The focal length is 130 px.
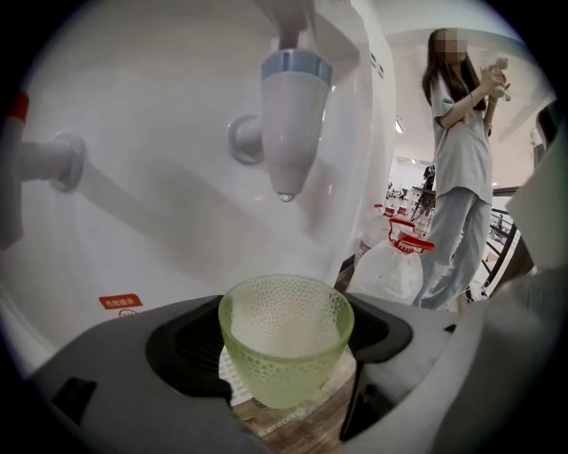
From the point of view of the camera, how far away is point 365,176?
0.66 m

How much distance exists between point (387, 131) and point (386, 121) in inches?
3.30

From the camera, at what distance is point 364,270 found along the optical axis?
429mm

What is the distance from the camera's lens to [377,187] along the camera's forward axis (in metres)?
0.86

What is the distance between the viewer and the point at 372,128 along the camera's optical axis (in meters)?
0.60

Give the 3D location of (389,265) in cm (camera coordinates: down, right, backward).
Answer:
(12.4, 33.7, -36.0)

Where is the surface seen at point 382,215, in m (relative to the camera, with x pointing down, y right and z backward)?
(-0.080, 0.680, -0.805)

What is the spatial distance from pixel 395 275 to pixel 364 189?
562 millimetres

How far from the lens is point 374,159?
712mm

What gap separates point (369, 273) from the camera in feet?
1.33

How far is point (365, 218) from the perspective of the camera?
0.88 m

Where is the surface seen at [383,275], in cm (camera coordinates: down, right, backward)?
(15.6, 32.2, -36.4)

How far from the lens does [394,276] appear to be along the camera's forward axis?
1.112 feet

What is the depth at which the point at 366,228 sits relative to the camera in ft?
2.97
